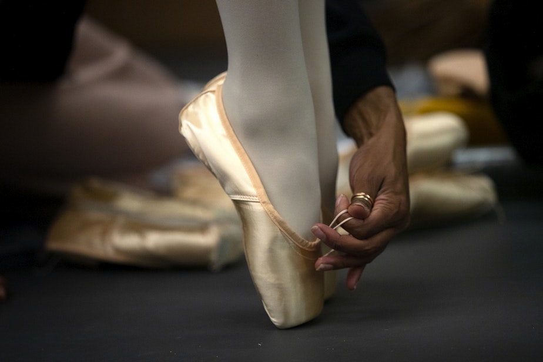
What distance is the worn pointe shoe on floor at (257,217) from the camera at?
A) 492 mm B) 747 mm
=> B)
